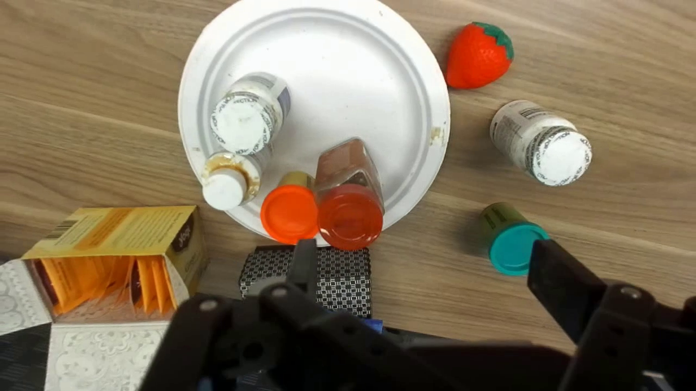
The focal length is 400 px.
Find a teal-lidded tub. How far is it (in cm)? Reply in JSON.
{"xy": [514, 246], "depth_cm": 33.8}
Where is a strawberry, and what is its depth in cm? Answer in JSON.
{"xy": [477, 58], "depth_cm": 28.2}
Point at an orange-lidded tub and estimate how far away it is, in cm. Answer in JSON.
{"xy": [289, 214], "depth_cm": 31.9}
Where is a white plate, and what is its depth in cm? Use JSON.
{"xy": [336, 65], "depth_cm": 32.0}
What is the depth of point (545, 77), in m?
0.328
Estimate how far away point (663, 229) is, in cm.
39.3
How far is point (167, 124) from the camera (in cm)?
34.1
